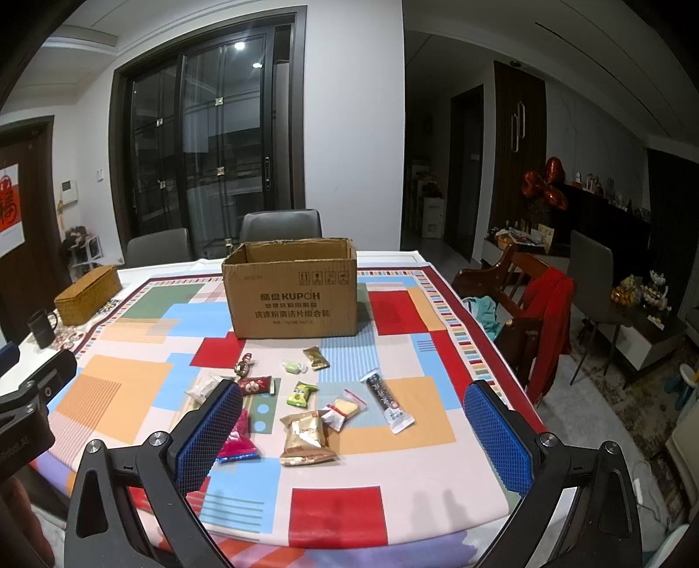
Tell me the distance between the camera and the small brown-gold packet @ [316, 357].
43.3 cm
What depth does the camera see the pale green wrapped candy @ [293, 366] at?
41.4 cm
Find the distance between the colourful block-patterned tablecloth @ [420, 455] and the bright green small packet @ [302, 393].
18.0 cm
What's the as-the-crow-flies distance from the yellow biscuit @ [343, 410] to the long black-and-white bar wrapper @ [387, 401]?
6.0 cm
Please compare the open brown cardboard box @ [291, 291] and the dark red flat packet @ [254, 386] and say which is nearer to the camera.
the dark red flat packet
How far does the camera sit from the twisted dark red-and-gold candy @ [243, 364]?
40.2 cm
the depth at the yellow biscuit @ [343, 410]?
34.1 cm
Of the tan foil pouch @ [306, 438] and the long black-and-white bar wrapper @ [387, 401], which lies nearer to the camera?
the tan foil pouch
